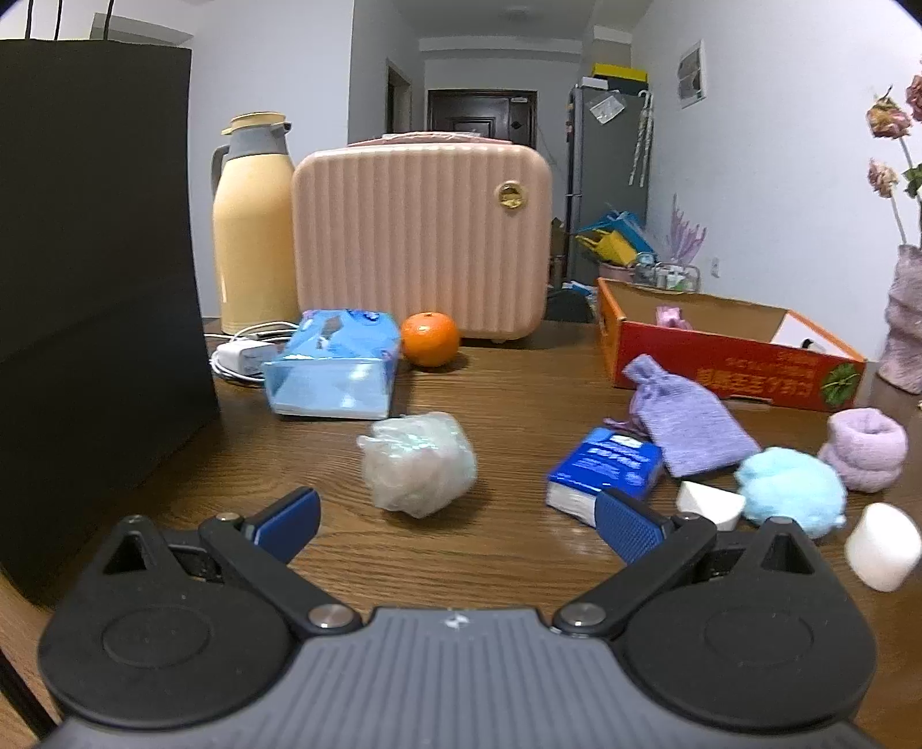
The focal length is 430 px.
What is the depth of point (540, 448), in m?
0.32
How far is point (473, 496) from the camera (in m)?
0.27
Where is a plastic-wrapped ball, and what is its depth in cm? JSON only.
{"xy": [418, 464], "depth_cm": 22.2}
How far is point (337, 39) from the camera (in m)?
2.00
